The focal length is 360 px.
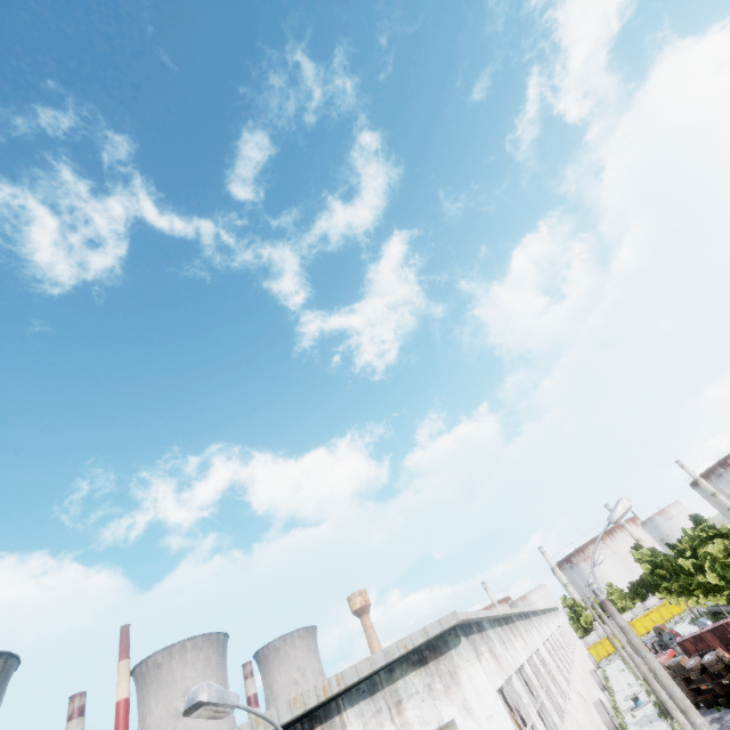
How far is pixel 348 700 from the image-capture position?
12242mm

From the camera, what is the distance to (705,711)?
27.0 meters

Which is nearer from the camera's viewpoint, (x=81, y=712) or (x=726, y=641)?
(x=726, y=641)

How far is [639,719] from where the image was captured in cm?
3266

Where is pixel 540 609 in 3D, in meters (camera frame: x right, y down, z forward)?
(16.64, 23.25, 34.69)

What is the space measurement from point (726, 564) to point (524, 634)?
23846mm

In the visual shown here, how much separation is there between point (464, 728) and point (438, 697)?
0.95m

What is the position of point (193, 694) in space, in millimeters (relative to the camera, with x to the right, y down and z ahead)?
(-2781, 5332, 5914)

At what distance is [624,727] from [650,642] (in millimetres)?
20809

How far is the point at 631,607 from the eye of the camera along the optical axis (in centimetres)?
7825

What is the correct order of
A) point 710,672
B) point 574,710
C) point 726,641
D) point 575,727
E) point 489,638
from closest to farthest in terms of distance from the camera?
point 489,638
point 575,727
point 574,710
point 710,672
point 726,641

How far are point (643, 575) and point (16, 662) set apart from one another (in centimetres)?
11508

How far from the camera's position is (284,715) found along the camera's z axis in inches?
485

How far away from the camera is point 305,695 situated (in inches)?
486

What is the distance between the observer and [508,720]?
425 inches

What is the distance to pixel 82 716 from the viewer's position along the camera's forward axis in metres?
76.2

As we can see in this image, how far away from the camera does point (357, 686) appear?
12.3 metres

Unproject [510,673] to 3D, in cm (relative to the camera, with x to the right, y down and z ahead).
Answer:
(559, 1185, 1402)

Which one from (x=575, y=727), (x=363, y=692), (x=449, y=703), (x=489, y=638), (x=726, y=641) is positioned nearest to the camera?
(x=449, y=703)

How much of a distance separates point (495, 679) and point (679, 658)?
93.4 feet

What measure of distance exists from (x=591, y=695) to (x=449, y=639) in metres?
31.0

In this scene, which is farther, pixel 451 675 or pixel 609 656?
pixel 609 656

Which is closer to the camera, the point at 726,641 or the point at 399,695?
the point at 399,695
